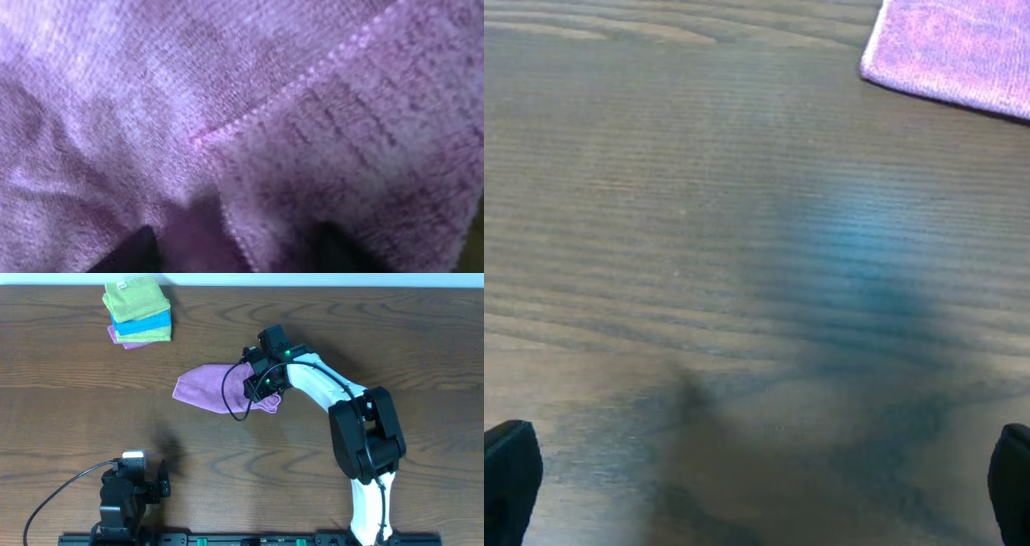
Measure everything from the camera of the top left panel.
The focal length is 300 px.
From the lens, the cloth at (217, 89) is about 9.2 centimeters away.
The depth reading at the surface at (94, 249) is 10.7 centimeters.
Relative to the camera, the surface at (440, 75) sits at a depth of 7.9 centimeters.
